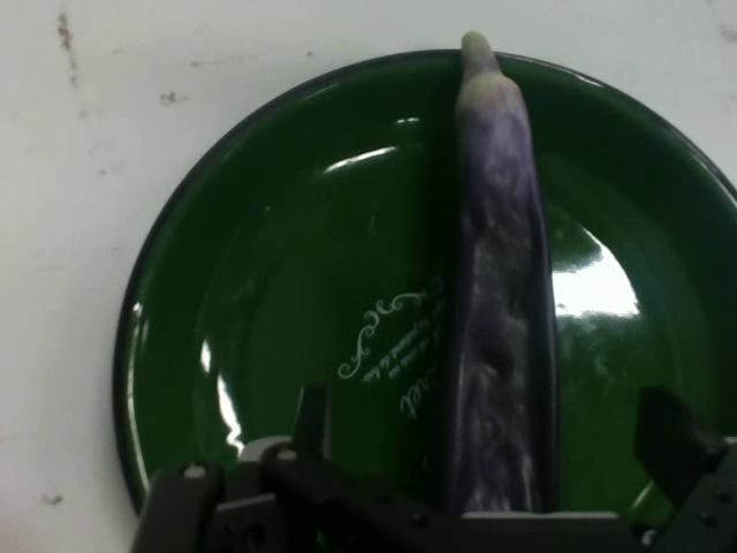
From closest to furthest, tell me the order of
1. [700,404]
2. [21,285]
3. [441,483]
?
[441,483], [700,404], [21,285]

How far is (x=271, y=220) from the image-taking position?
270 millimetres

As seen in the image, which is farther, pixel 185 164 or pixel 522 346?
pixel 185 164

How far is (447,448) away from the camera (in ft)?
0.703

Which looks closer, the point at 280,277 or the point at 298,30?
the point at 280,277

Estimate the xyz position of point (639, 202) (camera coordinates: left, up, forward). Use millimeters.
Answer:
(-102, 28, 265)

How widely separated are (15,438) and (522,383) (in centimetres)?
18.4

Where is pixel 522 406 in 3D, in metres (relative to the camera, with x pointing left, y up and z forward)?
(-0.047, -0.040, 0.214)

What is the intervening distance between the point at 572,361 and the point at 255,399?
0.116 meters

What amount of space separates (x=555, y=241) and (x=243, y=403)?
0.132 meters

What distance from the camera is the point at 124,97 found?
0.300m

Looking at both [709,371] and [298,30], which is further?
[298,30]

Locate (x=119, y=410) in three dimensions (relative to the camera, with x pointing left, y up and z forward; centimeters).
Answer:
(8.1, -4.4, 22.7)

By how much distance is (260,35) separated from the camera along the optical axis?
30.7 cm

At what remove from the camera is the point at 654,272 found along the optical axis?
26.1cm

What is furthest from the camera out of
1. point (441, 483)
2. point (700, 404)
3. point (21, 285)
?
point (21, 285)

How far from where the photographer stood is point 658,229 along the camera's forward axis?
0.861 ft

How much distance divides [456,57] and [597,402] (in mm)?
138

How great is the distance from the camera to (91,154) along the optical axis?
293 mm

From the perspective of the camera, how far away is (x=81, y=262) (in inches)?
10.95

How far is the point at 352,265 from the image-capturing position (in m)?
0.268

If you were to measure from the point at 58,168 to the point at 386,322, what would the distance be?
0.152m

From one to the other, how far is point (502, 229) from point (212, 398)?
0.386 feet
